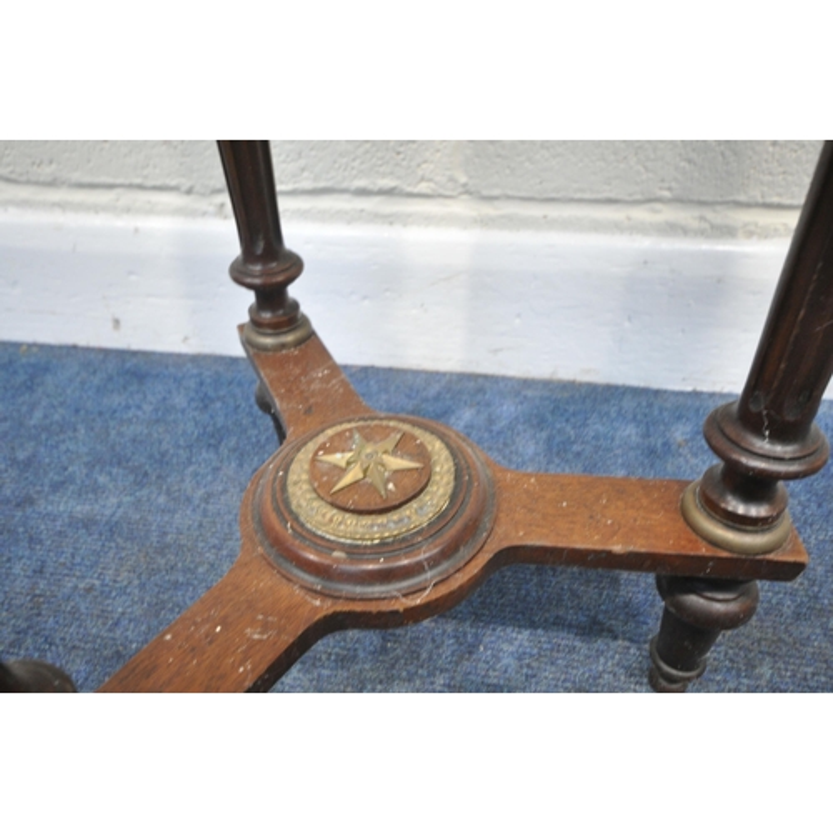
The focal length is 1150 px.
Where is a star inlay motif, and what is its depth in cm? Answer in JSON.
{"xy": [369, 462], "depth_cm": 68.6}
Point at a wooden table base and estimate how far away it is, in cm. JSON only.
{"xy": [337, 590], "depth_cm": 64.1}
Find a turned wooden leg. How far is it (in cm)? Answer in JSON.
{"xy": [262, 249], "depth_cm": 79.2}
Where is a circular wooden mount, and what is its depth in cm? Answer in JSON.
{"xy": [374, 507], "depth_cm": 66.1}
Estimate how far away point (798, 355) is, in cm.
56.8
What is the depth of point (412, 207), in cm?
99.7
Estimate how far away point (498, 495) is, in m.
0.690
